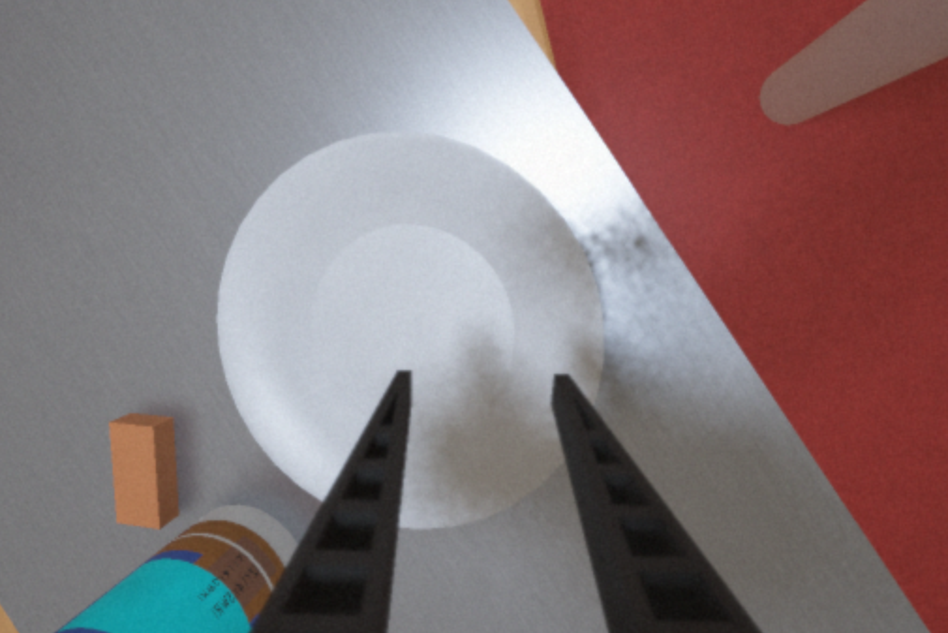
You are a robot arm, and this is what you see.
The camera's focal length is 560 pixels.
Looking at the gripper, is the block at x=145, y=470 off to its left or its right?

Left.

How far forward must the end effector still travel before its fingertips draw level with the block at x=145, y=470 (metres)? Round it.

About 0.09 metres.

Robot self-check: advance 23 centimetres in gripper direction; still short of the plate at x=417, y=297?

No.

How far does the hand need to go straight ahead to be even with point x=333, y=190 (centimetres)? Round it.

About 11 centimetres.

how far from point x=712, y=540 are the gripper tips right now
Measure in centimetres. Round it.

About 15 centimetres.

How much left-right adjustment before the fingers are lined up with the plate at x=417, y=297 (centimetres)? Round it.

2 centimetres left.

